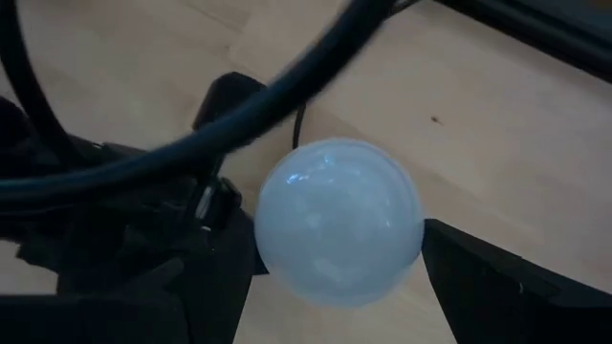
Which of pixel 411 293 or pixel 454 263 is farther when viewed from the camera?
pixel 411 293

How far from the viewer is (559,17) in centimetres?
23.7

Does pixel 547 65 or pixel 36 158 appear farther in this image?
pixel 547 65

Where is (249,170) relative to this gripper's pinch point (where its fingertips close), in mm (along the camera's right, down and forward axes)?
(-60, -21, 150)

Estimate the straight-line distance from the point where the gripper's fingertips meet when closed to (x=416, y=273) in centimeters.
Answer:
15.9

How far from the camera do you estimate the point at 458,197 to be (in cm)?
24.2

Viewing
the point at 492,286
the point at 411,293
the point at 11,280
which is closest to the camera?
the point at 492,286

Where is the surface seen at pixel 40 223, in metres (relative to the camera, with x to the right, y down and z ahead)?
(-0.122, 0.023, 0.141)

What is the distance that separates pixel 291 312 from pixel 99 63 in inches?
11.10

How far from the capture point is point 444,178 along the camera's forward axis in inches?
9.64

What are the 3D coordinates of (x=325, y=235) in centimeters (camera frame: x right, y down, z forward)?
(0.5, 2.0, 10.1)

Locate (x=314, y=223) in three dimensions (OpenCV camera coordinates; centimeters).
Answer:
(0.2, 1.6, 10.1)

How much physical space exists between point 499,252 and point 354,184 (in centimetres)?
4.4

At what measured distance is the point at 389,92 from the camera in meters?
0.257

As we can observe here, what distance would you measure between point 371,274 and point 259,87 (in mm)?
115

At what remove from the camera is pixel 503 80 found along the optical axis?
0.818 feet

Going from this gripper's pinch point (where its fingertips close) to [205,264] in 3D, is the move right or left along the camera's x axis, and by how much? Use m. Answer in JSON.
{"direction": "left", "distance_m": 0.034}

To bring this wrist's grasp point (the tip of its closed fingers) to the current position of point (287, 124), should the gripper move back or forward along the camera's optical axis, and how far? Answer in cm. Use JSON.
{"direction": "forward", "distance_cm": 15.2}

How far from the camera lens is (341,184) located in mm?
101

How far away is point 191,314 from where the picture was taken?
0.200ft

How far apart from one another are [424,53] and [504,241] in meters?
0.162

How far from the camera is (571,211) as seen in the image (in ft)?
0.761

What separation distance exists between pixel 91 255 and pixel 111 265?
1.5 cm

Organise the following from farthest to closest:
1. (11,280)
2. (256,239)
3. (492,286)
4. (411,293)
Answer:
(11,280)
(411,293)
(256,239)
(492,286)

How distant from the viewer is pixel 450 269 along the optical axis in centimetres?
8.7

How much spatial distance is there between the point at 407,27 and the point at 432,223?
0.715ft

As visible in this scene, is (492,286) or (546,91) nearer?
(492,286)
